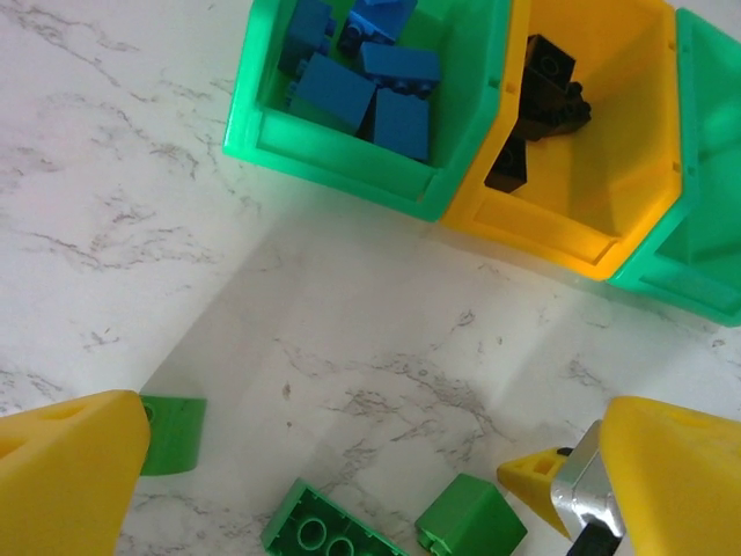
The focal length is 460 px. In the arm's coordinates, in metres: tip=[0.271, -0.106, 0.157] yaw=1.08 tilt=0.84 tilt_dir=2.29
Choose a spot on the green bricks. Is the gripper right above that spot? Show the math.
Green bricks: at (471, 518)
Going straight down, the gripper lands at: (266, 402)
Gap right in the image ~ 0.097 m
Gap up in the image ~ -0.054 m
Image right, in the arm's axes = (cos(yaw), sin(yaw)) = (cos(1.08), sin(1.08)) = (0.471, 0.882)
Image up, in the arm's axes = (-sin(yaw), cos(yaw)) = (-0.882, 0.471)
Move = gap right * image right + gap up * image up = 0.097 * (0.471, 0.882) + (-0.054) * (-0.882, 0.471) = (0.093, 0.060) m
Goal = tip + move = (0.271, -0.106) + (0.093, 0.060) = (0.364, -0.046) m
Length of the move = sqrt(0.093**2 + 0.060**2) = 0.111 m
Lined up (within 0.02 m)? 0.111 >= 0.02, so no
